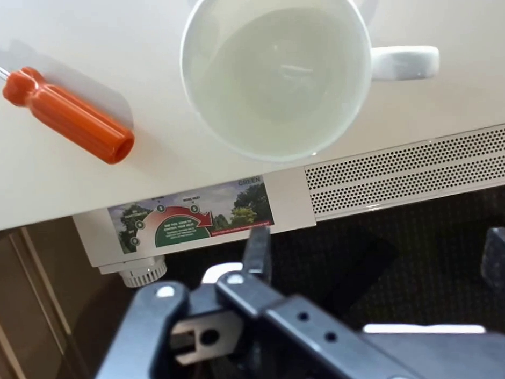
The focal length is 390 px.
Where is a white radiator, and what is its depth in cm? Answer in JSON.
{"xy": [477, 161], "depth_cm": 47.5}
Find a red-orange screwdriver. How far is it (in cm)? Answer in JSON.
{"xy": [72, 118], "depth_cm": 27.1}
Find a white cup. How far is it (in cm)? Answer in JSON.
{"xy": [279, 80], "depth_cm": 27.9}
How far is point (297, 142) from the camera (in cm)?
23.2
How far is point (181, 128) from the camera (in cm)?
30.5
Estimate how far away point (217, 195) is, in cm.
48.4
